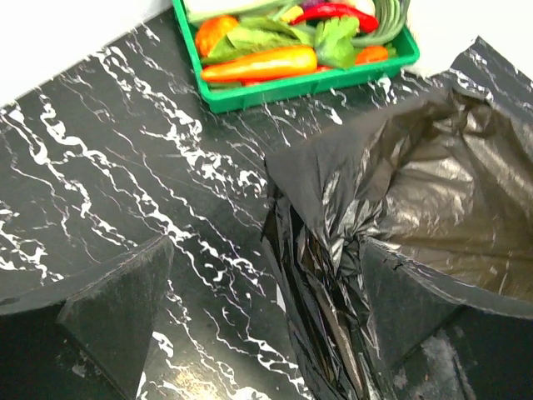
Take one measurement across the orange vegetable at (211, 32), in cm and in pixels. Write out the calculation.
Physical size ≈ 6.6 cm
Opposite edges: (197, 47), (228, 16)
Apparent size = √((228 - 197)² + (47 - 16)²) = 44 px
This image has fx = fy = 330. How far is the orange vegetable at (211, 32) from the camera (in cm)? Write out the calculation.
Distance from the camera = focal length · physical size / apparent size = 330 · 6.6 / 44 = 49.5 cm
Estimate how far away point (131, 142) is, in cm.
48.4
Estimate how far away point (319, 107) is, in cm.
55.2
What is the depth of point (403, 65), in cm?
53.5
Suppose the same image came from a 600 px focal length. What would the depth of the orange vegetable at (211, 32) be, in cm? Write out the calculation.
Distance from the camera = focal length · physical size / apparent size = 600 · 6.6 / 44 = 90.0 cm
